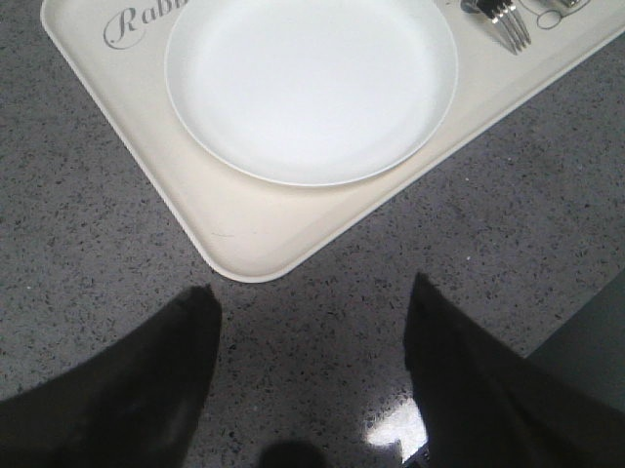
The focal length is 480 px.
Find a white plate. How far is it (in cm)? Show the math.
Position in the image: (303, 92)
Edge pixels: (169, 93), (453, 93)
Apparent size = 453 − 169 = 284 px
Actual size ≈ 17.7 cm
Distance from the camera = focal length × actual size ÷ apparent size = 480 × 17.7 ÷ 284 = 29.9 cm
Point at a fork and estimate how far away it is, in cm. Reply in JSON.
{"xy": [511, 33], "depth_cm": 33.0}
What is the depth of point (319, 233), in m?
0.279
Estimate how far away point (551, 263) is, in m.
0.273
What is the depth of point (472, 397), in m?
0.084
